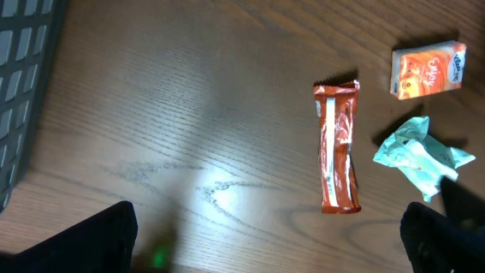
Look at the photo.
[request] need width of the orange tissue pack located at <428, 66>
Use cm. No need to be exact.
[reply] about 5 centimeters
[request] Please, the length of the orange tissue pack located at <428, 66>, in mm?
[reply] about 76 millimeters
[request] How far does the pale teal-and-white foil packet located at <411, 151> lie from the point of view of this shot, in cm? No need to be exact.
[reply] about 32 centimeters
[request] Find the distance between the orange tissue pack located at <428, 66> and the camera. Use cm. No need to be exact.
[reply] about 29 centimeters
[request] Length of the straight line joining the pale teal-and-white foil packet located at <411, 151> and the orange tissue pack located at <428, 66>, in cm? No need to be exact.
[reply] about 10 centimeters
